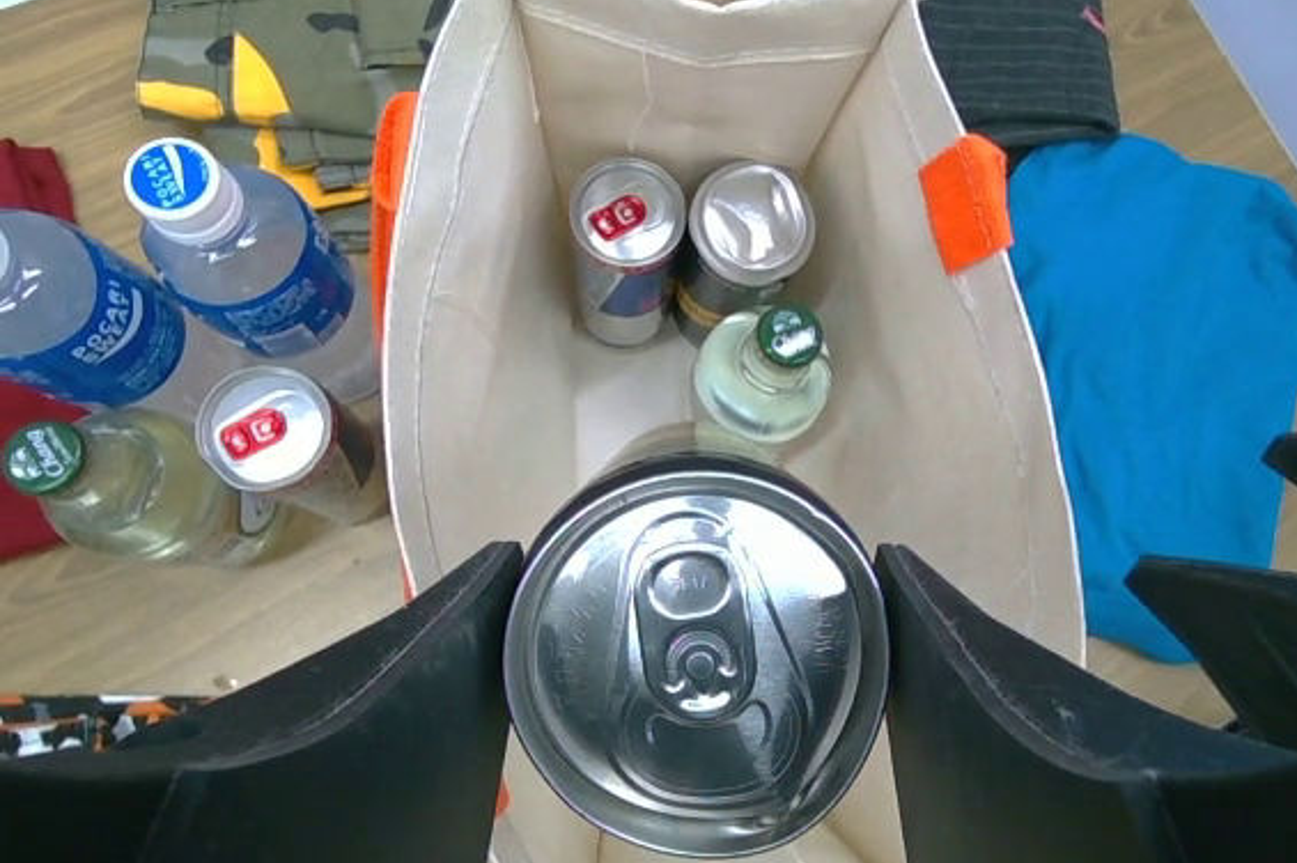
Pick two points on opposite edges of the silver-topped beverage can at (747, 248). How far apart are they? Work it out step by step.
Actual size ≈ 6.6 cm
Edges: (736, 311), (762, 164)
Apparent size = √((762 − 736)² + (311 − 164)²) = 149 px
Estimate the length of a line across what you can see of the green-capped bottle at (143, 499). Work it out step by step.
Actual size ≈ 5.8 cm
Edges: (134, 555), (158, 415)
Apparent size = √((158 − 134)² + (555 − 415)²) = 142 px
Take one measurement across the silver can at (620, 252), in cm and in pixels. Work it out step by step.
Actual size ≈ 4.2 cm
Edges: (577, 252), (673, 252)
Apparent size = 673 − 577 = 96 px
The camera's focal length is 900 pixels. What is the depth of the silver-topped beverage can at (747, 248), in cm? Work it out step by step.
Depth = focal length × actual size ÷ apparent size = 900 × 6.6 ÷ 149 = 39.9 cm
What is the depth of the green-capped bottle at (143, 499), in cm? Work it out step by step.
Depth = focal length × actual size ÷ apparent size = 900 × 5.8 ÷ 142 = 36.8 cm
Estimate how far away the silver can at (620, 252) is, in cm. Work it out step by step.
Depth = focal length × actual size ÷ apparent size = 900 × 4.2 ÷ 96 = 39.4 cm
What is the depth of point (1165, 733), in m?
0.07
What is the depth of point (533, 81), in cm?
32.8
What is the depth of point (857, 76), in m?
0.32
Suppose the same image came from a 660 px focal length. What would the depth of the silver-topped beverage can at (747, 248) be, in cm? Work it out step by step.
Depth = focal length × actual size ÷ apparent size = 660 × 6.6 ÷ 149 = 29.2 cm
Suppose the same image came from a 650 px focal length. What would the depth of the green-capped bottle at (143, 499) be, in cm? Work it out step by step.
Depth = focal length × actual size ÷ apparent size = 650 × 5.8 ÷ 142 = 26.5 cm
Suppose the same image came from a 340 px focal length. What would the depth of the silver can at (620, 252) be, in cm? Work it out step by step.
Depth = focal length × actual size ÷ apparent size = 340 × 4.2 ÷ 96 = 14.9 cm
